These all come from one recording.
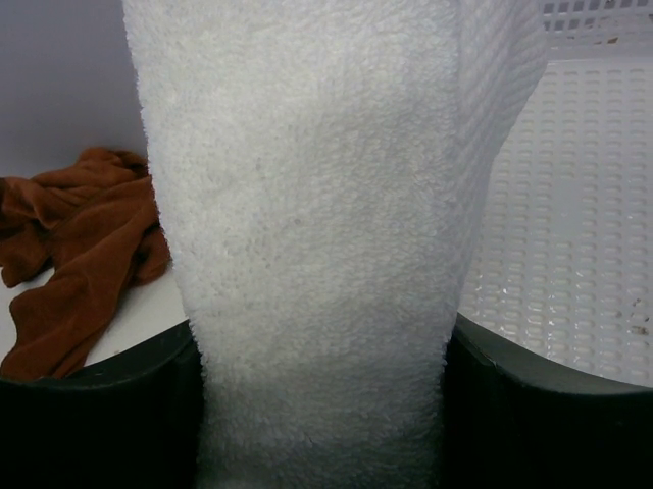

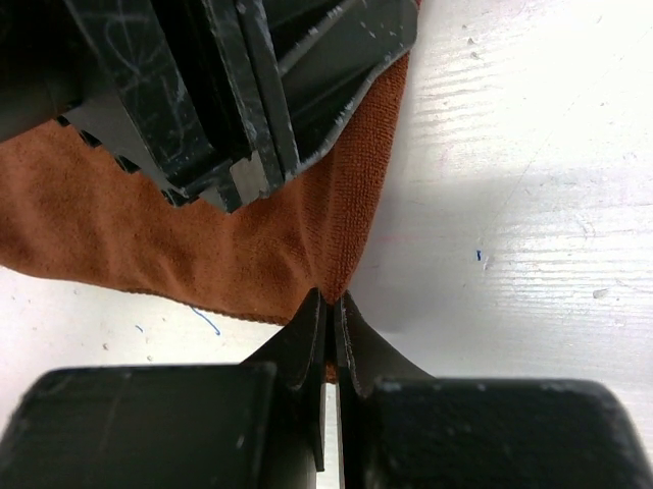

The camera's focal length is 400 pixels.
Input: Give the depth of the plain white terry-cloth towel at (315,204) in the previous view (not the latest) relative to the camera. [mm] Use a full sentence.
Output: Judging by eye, the plain white terry-cloth towel at (315,204) in the previous view (not the latest) is 78 millimetres from the camera.
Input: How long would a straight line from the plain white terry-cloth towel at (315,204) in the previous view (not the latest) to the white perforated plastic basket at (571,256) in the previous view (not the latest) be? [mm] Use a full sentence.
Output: The distance separating the plain white terry-cloth towel at (315,204) in the previous view (not the latest) and the white perforated plastic basket at (571,256) in the previous view (not the latest) is roughly 286 millimetres.
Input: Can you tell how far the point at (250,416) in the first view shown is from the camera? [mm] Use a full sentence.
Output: The distance between the lens and the point at (250,416) in the first view shown is 88 millimetres.
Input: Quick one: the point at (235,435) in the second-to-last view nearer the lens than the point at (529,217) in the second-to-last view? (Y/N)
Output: Y
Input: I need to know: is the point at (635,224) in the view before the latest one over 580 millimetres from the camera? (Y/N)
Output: N
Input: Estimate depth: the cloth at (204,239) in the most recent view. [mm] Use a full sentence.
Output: The cloth at (204,239) in the most recent view has a depth from the camera of 171 millimetres.
